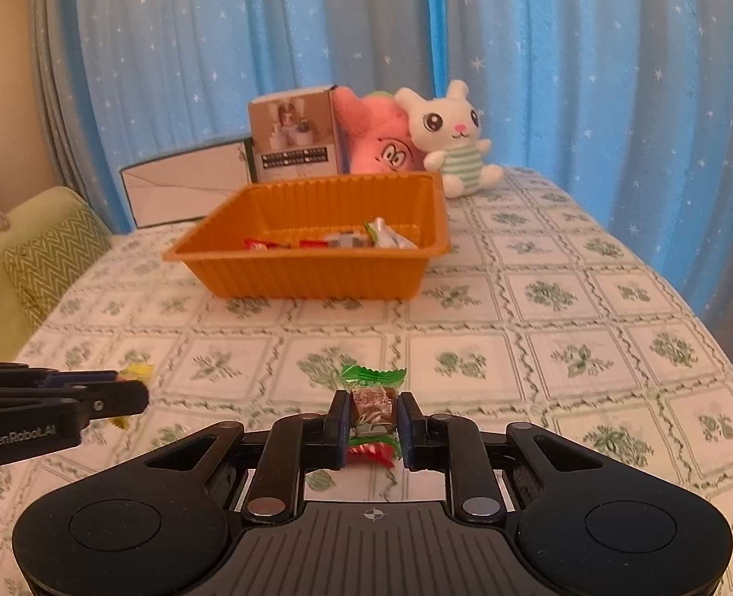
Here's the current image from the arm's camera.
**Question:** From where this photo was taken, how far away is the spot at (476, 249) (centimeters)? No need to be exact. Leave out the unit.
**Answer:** 40

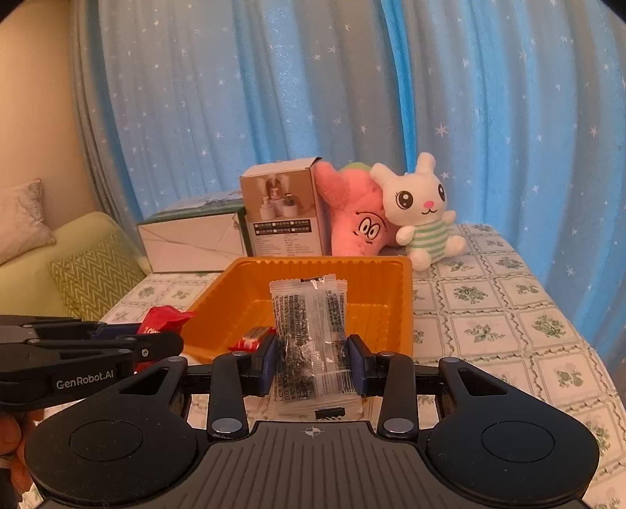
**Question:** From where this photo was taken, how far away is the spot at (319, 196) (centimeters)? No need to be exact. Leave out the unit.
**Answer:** 51

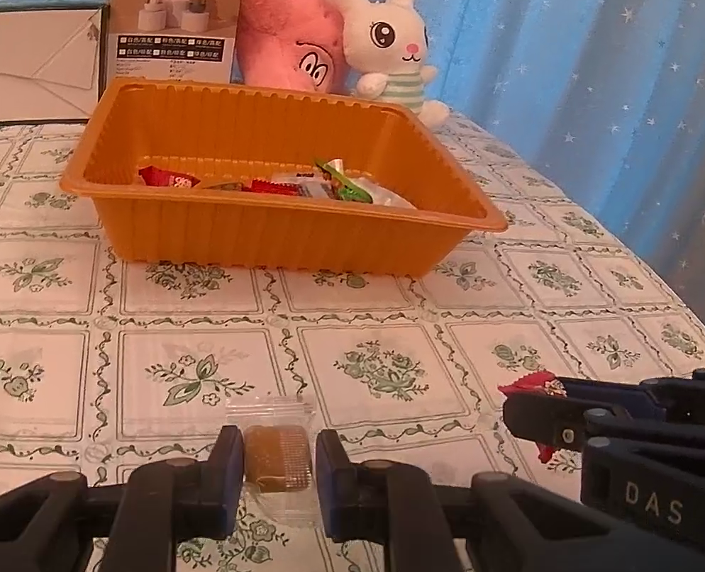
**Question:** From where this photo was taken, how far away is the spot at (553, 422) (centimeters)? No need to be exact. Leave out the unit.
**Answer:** 19

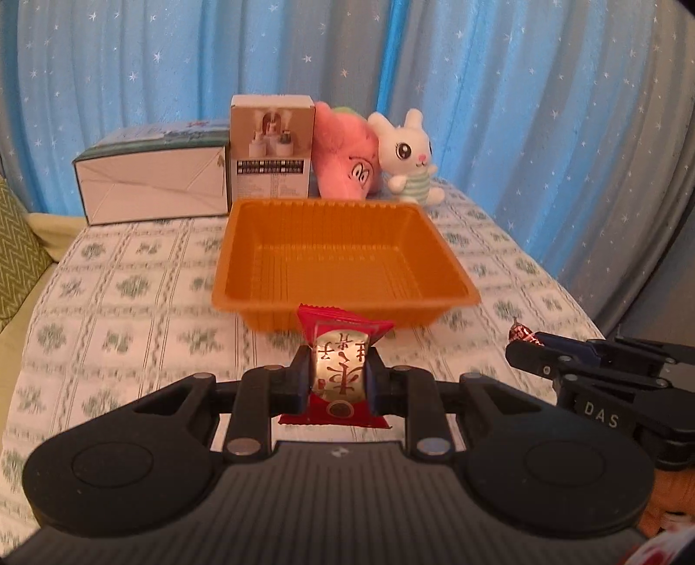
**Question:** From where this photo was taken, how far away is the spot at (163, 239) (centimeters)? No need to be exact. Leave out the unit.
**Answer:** 45

